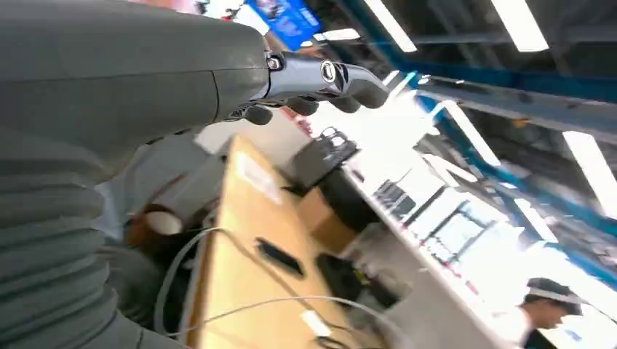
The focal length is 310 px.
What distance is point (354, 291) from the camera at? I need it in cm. 77.2
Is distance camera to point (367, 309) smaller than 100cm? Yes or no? yes
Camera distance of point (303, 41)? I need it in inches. 174.6
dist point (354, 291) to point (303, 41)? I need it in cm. 428.8
